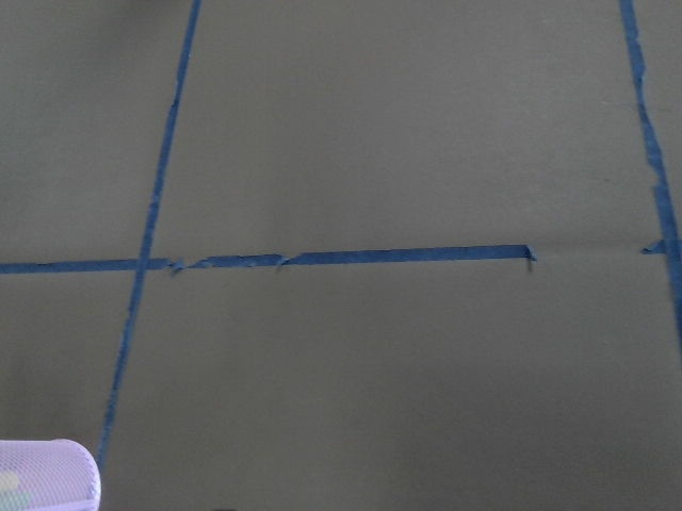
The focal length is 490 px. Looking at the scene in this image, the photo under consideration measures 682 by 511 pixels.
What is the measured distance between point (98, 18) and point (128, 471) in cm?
46.8

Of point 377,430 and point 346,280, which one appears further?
point 346,280

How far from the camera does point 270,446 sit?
0.339 m

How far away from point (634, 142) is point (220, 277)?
32.7 centimetres

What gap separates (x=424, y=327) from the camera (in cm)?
34.4

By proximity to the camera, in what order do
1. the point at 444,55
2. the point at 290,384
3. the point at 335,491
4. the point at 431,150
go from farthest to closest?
1. the point at 444,55
2. the point at 431,150
3. the point at 290,384
4. the point at 335,491

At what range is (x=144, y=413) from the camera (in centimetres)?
36.8

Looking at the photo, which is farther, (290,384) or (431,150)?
(431,150)

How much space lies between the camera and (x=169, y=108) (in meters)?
0.468

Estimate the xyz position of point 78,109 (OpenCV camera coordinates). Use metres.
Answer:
(-0.266, -0.146, 0.495)

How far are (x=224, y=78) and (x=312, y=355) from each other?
10.99 inches

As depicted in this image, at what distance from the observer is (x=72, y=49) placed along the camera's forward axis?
52.9cm

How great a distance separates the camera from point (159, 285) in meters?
0.403

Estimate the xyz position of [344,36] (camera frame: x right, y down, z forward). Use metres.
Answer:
(0.002, -0.199, 0.452)

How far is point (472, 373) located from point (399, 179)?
15.7 centimetres

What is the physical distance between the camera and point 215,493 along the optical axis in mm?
336

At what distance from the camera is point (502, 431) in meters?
0.310

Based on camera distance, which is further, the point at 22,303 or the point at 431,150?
the point at 22,303

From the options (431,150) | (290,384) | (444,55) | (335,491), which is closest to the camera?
(335,491)

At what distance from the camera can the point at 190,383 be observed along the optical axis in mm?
368

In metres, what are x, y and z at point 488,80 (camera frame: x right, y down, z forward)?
(0.119, -0.142, 0.402)

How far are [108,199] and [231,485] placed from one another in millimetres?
272

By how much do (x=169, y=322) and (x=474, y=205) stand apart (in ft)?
0.828
